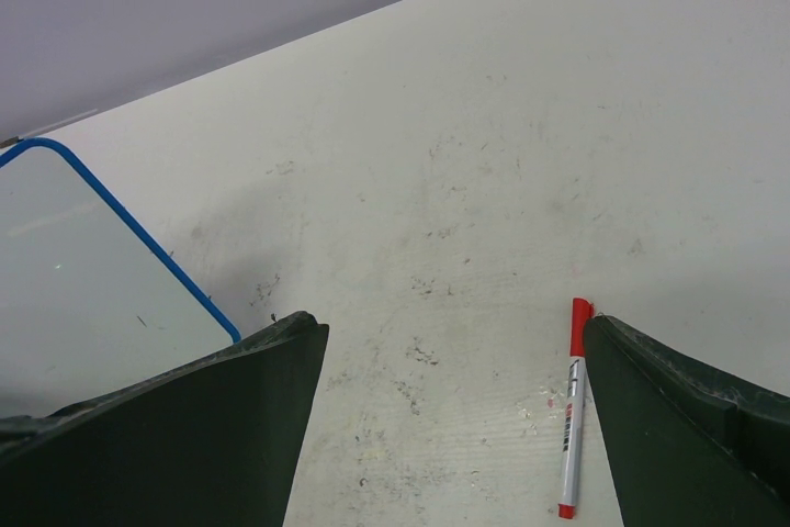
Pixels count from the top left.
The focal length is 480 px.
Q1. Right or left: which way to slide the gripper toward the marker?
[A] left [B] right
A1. [B] right

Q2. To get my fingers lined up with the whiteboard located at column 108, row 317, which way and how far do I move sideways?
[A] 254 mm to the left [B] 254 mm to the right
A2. [A] 254 mm to the left

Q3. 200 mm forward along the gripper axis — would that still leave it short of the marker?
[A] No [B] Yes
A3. [A] No

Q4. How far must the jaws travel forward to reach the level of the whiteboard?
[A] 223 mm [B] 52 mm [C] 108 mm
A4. [C] 108 mm

